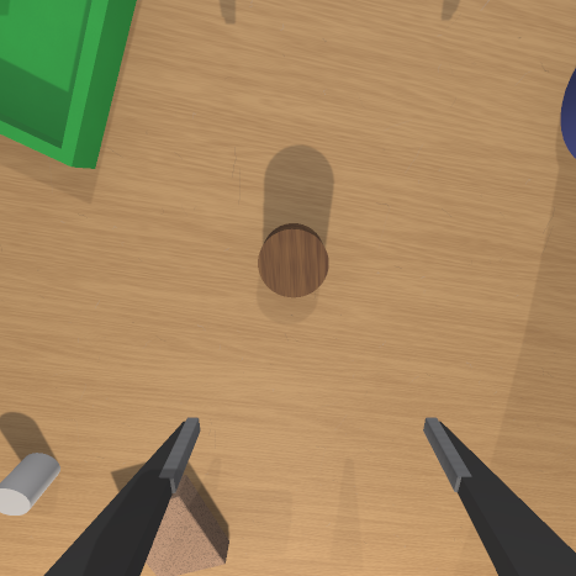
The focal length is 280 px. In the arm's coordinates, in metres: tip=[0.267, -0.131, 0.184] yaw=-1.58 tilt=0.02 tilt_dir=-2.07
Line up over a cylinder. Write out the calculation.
Cylinder: at (292, 260)
Going straight down, the gripper lands at: (304, 319)
Offset right in the picture ≈ -0.010 m
Offset up in the picture ≈ 0.058 m
Picture right, in the arm's axes = (cos(yaw), sin(yaw)) = (cos(-1.58), sin(-1.58)) = (-0.009, -1.000)
Picture up, in the arm's axes = (-sin(yaw), cos(yaw)) = (1.000, -0.009)
Move = offset right · picture right + offset up · picture up = -0.010 · (-0.009, -1.000) + 0.058 · (1.000, -0.009) = (0.058, 0.009) m
Target = tip + move = (0.267, -0.131) + (0.058, 0.009) = (0.325, -0.122) m
Length of the move = √(0.058² + 0.009²) = 0.059 m
Lined up already (within 0.02 m)? 0.059 ≥ 0.02, so no
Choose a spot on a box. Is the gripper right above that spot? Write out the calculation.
Box: at (188, 535)
Going straight down, the gripper lands at: (304, 319)
Offset right in the picture ≈ -0.116 m
Offset up in the picture ≈ -0.232 m
Picture right, in the arm's axes = (cos(yaw), sin(yaw)) = (cos(-1.58), sin(-1.58)) = (-0.009, -1.000)
Picture up, in the arm's axes = (-sin(yaw), cos(yaw)) = (1.000, -0.009)
Move = offset right · picture right + offset up · picture up = -0.116 · (-0.009, -1.000) + (-0.232) · (1.000, -0.009) = (-0.231, 0.118) m
Target = tip + move = (0.267, -0.131) + (-0.231, 0.118) = (0.036, -0.013) m
Length of the move = √((-0.231)² + 0.118²) = 0.259 m
Lined up (within 0.02 m)? 0.259 ≥ 0.02, so no
